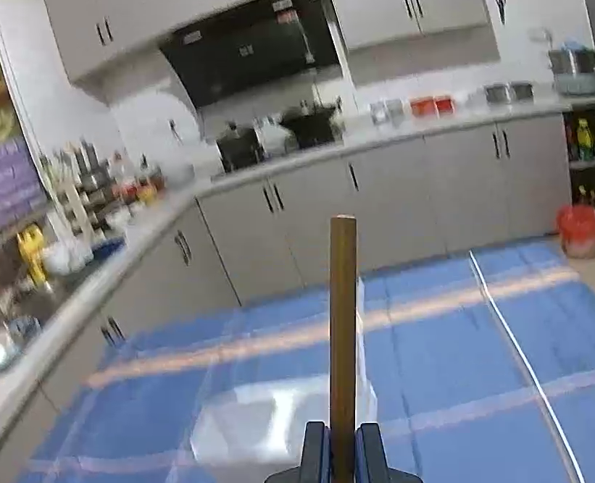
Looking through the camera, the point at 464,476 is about 1.1 feet away.
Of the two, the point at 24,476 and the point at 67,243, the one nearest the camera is the point at 24,476.
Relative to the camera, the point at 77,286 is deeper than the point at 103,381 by 2.4 feet.
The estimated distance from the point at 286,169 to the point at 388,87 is 2.9 feet.
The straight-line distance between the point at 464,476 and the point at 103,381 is 2.0 feet.
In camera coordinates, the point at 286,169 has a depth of 7.4 feet.
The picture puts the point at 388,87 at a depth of 8.4 feet.
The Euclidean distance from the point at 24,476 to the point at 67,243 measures 5.0 feet.
